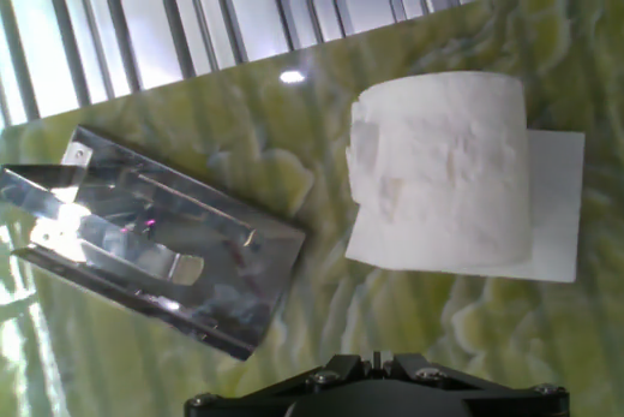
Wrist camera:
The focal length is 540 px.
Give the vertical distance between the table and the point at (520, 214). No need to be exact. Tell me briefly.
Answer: Relative to the table, the height of the point at (520, 214) is 3 in.
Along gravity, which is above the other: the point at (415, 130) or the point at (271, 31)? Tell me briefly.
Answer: The one that's higher is the point at (415, 130).
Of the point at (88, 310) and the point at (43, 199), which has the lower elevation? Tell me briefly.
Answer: The one that's lower is the point at (88, 310).
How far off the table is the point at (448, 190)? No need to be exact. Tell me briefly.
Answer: Measured up from the table, the point at (448, 190) is at 4 in.
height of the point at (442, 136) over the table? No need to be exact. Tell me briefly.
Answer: The point at (442, 136) is 4 in above the table.
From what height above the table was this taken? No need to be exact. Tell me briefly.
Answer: The camera is 16 in above the table.
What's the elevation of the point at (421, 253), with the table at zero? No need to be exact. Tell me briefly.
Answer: Measured up from the table, the point at (421, 253) is at 4 in.
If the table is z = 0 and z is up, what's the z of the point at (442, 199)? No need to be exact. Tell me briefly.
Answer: Measured up from the table, the point at (442, 199) is at 4 in.
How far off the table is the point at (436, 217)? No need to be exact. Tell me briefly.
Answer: Measured up from the table, the point at (436, 217) is at 4 in.
